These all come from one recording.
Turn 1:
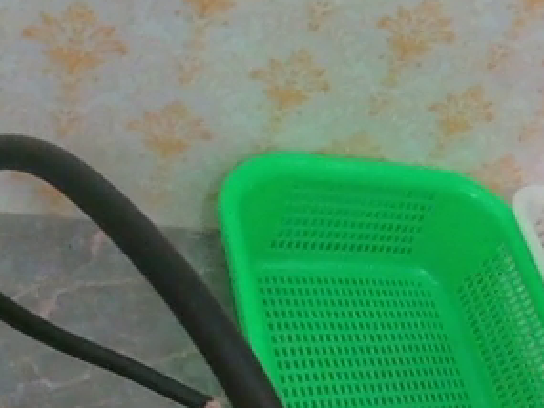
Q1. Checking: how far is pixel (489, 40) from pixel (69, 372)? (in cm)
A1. 37.5

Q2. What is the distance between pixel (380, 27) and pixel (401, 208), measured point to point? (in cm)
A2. 17.0

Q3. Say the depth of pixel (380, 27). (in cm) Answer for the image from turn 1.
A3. 52.4

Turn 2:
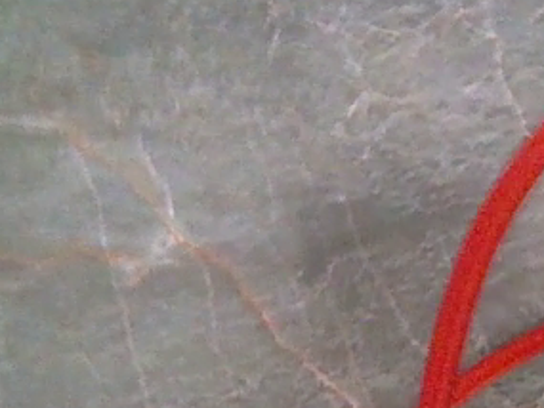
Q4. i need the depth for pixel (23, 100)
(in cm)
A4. 10.6

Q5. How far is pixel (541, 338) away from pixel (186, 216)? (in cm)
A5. 4.9

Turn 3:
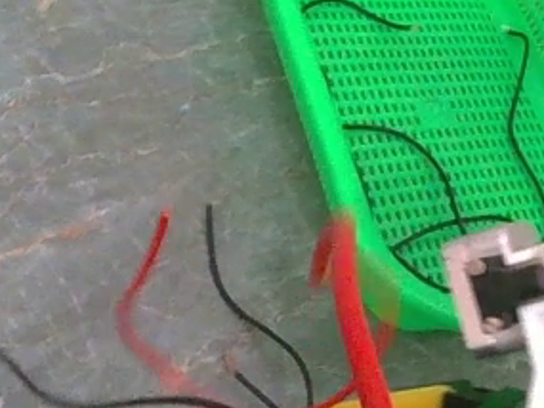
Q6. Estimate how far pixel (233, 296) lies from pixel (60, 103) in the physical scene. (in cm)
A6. 15.5

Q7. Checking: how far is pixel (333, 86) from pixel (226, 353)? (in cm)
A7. 20.1

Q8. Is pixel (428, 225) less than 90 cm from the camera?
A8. Yes

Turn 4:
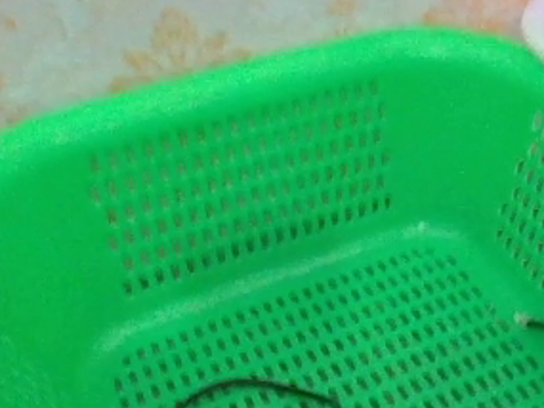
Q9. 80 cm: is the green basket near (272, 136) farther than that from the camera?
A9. No

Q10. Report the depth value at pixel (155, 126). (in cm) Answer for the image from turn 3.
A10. 47.7

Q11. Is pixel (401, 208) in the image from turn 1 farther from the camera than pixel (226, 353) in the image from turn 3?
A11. Yes

